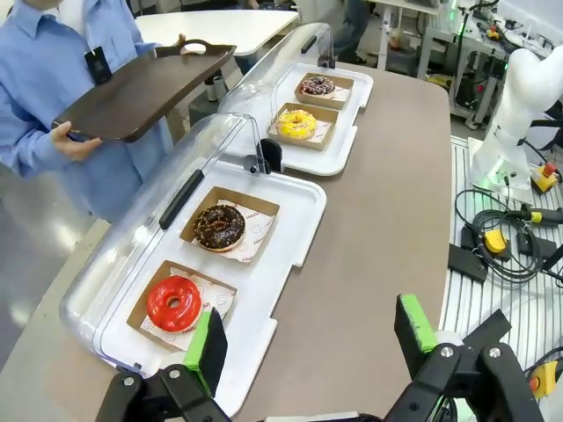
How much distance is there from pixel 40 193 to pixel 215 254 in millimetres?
2167

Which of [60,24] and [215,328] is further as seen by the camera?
[60,24]

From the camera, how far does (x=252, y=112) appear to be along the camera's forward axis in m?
0.538

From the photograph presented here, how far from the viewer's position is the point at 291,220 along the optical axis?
1.931ft

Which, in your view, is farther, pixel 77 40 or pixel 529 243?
pixel 529 243

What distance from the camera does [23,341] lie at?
1227mm

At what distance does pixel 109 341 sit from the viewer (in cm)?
43.8

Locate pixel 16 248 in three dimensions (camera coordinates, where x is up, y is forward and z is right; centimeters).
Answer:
(-22.0, 160.5, -177.7)

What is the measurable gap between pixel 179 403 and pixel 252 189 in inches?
22.00

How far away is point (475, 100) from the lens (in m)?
2.087

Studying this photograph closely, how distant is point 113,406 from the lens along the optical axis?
0.083 meters

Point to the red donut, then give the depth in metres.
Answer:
(173, 301), 0.481 metres

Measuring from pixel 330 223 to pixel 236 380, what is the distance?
0.321 meters

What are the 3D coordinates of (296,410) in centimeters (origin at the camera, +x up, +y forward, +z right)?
(-27.7, 39.6, 2.2)

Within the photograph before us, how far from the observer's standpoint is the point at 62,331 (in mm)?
1290

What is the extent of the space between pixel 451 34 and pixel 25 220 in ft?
10.467

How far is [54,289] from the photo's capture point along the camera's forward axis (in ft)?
4.698
